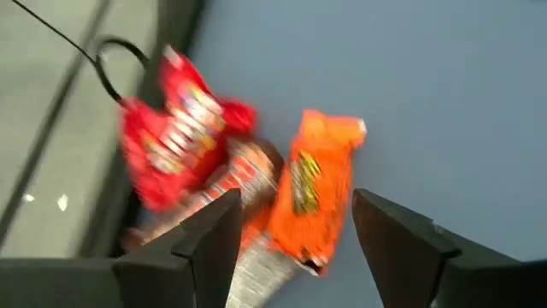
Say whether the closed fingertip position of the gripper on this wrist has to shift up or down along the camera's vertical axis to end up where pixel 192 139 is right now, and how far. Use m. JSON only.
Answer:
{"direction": "up", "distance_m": 0.028}

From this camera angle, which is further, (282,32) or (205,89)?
(282,32)

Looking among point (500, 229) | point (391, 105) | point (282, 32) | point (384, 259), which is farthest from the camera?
point (282, 32)

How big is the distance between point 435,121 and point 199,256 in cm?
14.3

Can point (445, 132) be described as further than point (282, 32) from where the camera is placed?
No

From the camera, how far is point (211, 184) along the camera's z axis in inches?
5.46

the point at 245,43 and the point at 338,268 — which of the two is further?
the point at 245,43

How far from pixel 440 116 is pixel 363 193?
8.6 cm

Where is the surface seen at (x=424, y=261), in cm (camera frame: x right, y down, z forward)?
(3.5, 2.5, 6.5)

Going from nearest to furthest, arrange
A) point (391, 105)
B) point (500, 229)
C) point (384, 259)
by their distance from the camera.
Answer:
point (384, 259), point (500, 229), point (391, 105)

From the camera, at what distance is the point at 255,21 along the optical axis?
7.47 inches

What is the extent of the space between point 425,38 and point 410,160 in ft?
0.261

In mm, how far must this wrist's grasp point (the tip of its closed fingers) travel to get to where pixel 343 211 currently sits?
43

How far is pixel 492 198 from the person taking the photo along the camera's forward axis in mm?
135

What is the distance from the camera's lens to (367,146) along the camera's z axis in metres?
0.152

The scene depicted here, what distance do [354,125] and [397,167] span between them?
34 millimetres

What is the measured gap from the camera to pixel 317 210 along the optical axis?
126 millimetres

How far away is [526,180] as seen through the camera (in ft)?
0.443

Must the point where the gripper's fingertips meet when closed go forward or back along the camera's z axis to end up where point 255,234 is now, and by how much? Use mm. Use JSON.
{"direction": "forward", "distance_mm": 19}

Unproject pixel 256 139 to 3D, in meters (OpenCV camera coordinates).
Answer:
(-0.010, -0.009, 0.147)

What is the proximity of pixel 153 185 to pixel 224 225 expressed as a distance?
0.272 feet

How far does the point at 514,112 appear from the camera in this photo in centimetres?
14.6

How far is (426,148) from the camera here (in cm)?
14.7

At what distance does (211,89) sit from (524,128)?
0.580ft

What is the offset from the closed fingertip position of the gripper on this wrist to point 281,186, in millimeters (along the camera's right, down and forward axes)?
(-7, -5, 25)

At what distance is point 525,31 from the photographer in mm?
159

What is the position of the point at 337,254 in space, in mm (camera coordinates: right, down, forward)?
(31, 49, 138)
